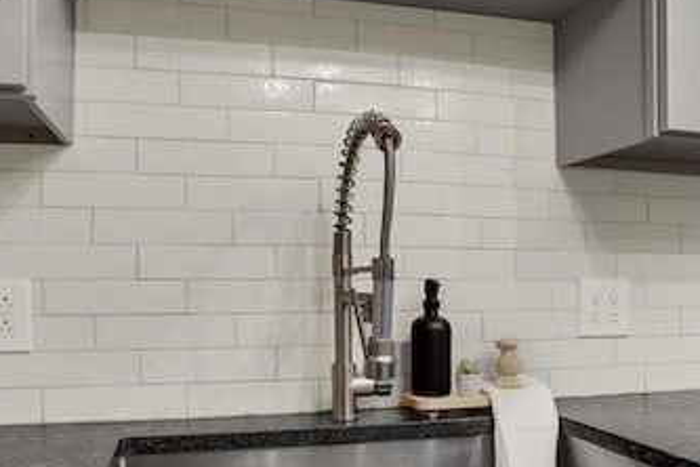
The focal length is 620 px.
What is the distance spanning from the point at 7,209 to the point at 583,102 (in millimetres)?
1113

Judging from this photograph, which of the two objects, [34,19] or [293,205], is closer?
[34,19]

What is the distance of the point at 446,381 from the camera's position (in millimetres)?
1176

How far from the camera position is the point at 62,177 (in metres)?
1.10

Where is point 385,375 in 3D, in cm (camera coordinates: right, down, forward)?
(6, 24, 101)

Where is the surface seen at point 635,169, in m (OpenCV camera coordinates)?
(0.64, -0.14, 1.41)

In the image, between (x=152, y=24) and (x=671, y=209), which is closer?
(x=152, y=24)

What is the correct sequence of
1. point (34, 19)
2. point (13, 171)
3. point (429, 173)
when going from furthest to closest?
point (429, 173)
point (13, 171)
point (34, 19)

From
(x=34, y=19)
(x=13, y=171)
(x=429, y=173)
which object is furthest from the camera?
(x=429, y=173)

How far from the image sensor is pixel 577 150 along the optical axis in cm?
131

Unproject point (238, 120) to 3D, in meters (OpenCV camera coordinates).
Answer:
(-0.21, -0.21, 1.19)

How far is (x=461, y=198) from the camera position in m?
1.30

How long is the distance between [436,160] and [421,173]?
4 centimetres

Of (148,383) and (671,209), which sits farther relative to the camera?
(671,209)

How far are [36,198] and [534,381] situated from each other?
0.98 metres

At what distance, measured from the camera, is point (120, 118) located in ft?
3.73

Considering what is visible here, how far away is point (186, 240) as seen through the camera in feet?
3.75

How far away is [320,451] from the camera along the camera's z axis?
106cm

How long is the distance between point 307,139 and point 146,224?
1.13ft

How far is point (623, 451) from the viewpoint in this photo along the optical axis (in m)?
1.00

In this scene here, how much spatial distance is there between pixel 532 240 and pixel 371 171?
0.39 meters

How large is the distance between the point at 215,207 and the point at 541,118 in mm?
724

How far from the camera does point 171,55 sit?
3.84ft
